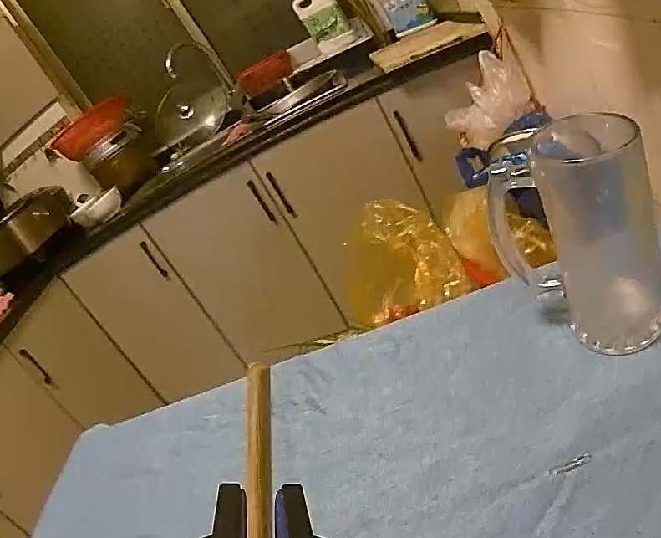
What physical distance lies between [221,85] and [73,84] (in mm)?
601

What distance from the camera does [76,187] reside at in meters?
1.853

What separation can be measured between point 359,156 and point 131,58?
1.055 metres

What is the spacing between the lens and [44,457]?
1.102m

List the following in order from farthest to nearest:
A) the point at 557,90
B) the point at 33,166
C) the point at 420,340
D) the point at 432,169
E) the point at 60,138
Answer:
1. the point at 33,166
2. the point at 60,138
3. the point at 432,169
4. the point at 557,90
5. the point at 420,340

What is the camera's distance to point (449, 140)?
1276 millimetres

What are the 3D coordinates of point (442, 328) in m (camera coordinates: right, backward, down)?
(0.097, -0.436, 0.049)

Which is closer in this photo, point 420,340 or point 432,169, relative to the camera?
point 420,340

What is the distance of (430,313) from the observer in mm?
461

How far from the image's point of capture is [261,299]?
1.515 meters

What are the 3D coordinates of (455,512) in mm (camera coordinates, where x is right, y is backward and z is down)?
(81, -280, 143)

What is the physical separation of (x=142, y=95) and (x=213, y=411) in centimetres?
167.3

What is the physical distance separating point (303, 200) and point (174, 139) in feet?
2.473

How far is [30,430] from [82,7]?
1544 mm

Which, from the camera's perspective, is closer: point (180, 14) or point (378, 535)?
point (378, 535)

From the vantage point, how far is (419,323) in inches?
17.94

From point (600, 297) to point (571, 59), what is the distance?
62.7 cm

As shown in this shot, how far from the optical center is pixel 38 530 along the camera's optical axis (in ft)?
1.407

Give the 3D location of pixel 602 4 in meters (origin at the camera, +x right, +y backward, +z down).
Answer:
(0.367, -0.544, -0.362)

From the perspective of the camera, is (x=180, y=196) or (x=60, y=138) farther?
(x=60, y=138)

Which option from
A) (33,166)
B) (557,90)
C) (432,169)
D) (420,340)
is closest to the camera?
(420,340)

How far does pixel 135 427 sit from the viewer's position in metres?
0.521

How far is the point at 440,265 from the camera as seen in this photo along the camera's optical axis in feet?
2.016
